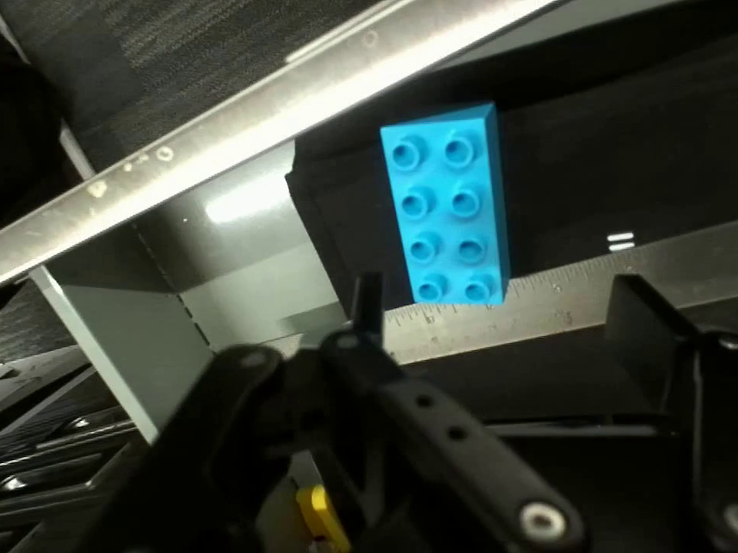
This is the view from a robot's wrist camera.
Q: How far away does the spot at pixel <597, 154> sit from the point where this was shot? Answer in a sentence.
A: The distance between the camera and the spot at pixel <597, 154> comes out to 17.4 cm.
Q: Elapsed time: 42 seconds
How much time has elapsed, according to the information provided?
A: The elapsed time is 42 seconds.
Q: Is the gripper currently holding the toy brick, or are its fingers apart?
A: Its fingers are apart
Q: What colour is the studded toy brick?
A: Bright blue
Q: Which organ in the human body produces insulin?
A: The pancreas
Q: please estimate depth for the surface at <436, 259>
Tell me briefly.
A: The surface at <436, 259> sits 18.5 cm from the camera.
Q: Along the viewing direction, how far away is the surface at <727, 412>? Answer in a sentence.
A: The distance between the camera and the surface at <727, 412> comes out to 8.8 cm.
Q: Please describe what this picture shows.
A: A studded toy block rests on a dark surface beside a metal ruler, with black gripper parts in the foreground and a metal bar crossing the upper left.
